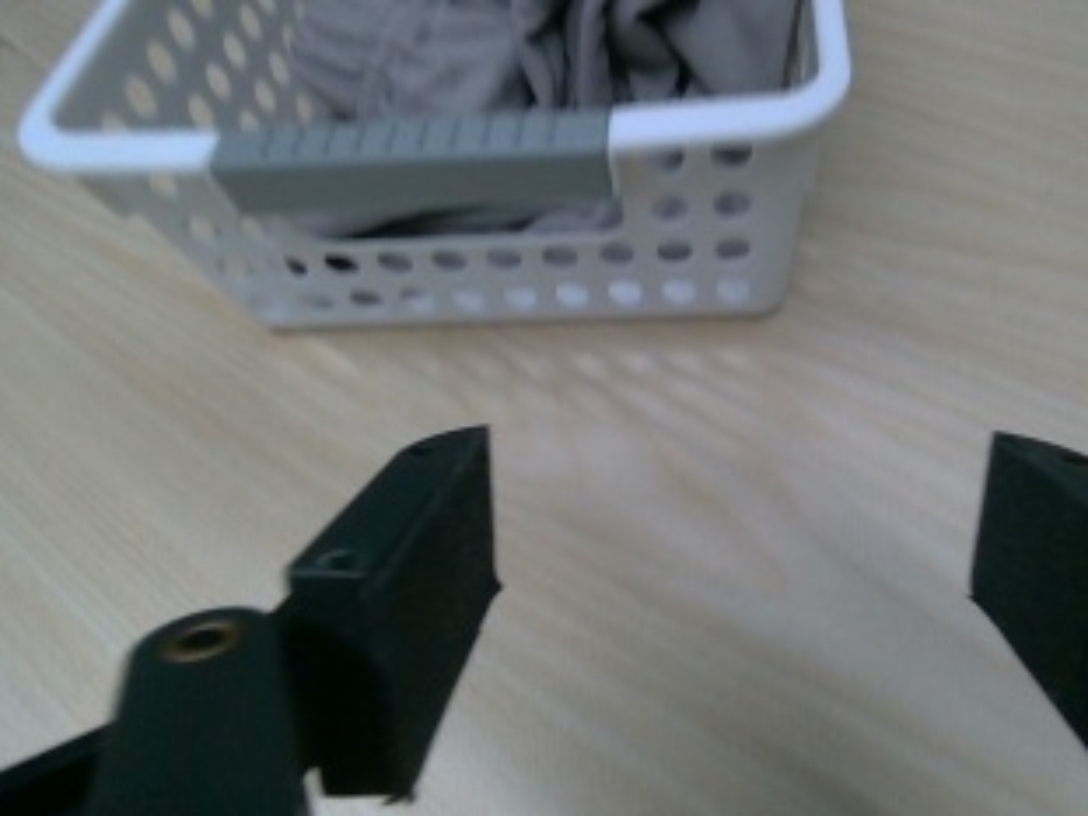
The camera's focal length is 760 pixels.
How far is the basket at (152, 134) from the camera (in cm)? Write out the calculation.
Real size ≈ 15.9 cm
Edge pixels: (33, 164), (813, 164)
Size in the image = 813 − 33 = 780 px
Depth = focal length × real size ÷ size in the image = 760 × 15.9 ÷ 780 = 15.5 cm
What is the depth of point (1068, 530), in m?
0.081
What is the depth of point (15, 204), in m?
0.264
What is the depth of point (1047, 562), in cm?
8.5
